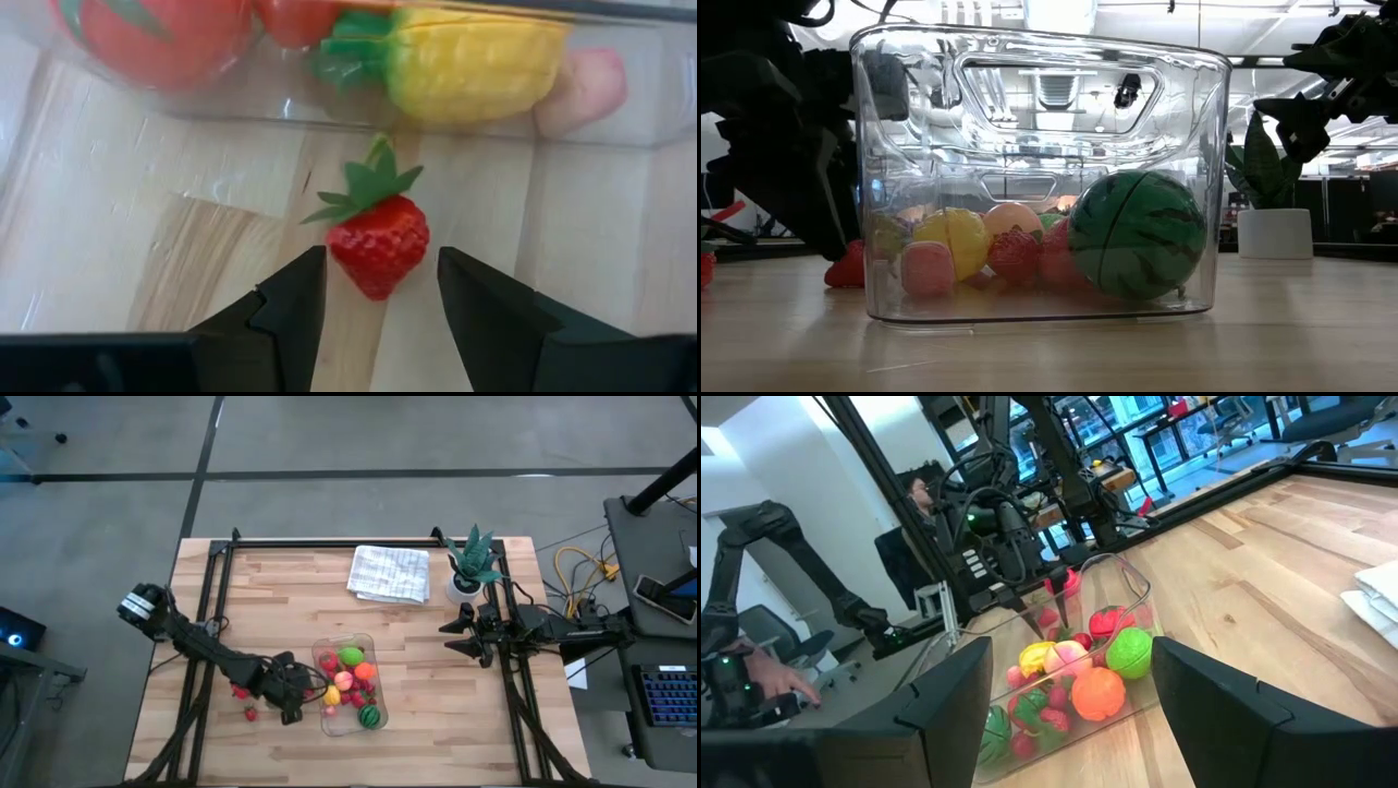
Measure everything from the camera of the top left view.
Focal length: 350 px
Operator: Give me the range from the camera to the spot at pixel (327, 37). Answer in a sentence.
Robot: Looking through the camera, the spot at pixel (327, 37) is about 10.9 centimetres away.
Operator: What is the Euclidean distance between the spot at pixel (486, 118) and the strawberry located at (376, 242)? Answer in a sentence.
Robot: The 3D distance between the spot at pixel (486, 118) and the strawberry located at (376, 242) comes to 5.4 centimetres.
Operator: Estimate how far from the lens the strawberry located at (376, 242) is. Tell me briefly.
Robot: The strawberry located at (376, 242) sits 10.2 centimetres from the camera.
Operator: Depth-wise, the spot at pixel (678, 195) or the spot at pixel (486, 118): which comes first? Answer in a sentence.
Robot: From the camera's viewpoint, the closer of the spot at pixel (678, 195) and the spot at pixel (486, 118) is the spot at pixel (486, 118).
Operator: If I'm looking through this camera, how far away is the spot at pixel (315, 225)? Use a full sentence.
Robot: The distance between the camera and the spot at pixel (315, 225) comes out to 13.0 centimetres.
Operator: Taking depth into account, what's the distance between the spot at pixel (678, 195) and the spot at pixel (161, 260)? Answer in a sentence.
Robot: Going straight from the spot at pixel (678, 195) to the spot at pixel (161, 260) covers 20.0 centimetres.
